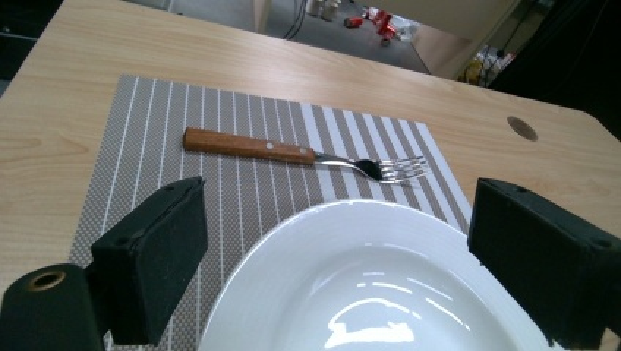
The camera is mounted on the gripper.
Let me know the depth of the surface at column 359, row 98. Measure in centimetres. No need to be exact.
Somewhere near 35 cm.
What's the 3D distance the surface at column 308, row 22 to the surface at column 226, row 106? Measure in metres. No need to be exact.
roughly 1.93 m
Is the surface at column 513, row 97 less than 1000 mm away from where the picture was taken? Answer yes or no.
Yes.
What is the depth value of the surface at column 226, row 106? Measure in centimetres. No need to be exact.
That's 27 cm.
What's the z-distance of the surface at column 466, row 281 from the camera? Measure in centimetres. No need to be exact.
It's about 20 cm away.
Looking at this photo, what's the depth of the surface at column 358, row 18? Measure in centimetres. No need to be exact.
I'd estimate 222 cm.
